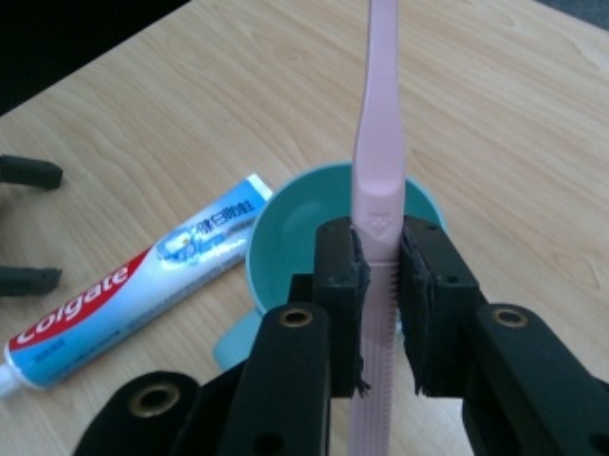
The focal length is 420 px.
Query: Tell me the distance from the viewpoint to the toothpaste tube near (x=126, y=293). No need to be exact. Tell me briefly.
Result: 11 inches from the camera.
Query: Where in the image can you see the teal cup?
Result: (x=290, y=236)
